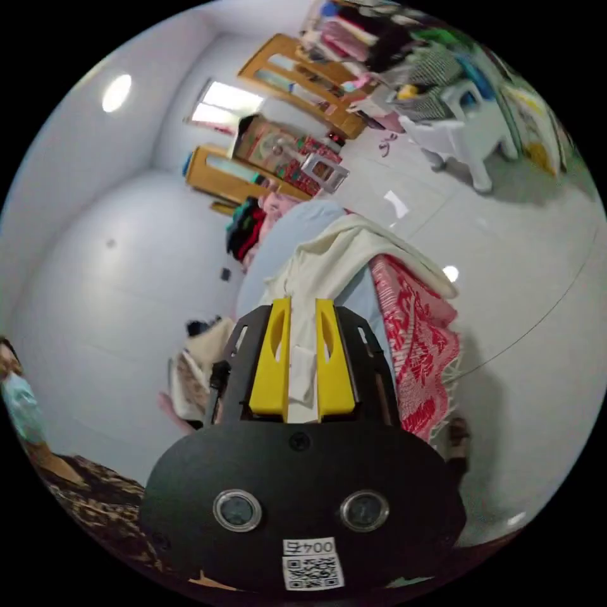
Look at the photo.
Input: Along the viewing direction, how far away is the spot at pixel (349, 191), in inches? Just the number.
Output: 66.4
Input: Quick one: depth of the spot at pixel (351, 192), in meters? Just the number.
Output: 1.645
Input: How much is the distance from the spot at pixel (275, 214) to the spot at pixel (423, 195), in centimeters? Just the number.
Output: 151.7
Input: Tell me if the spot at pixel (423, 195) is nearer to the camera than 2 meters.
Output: Yep
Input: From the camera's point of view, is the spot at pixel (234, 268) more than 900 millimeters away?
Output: Yep
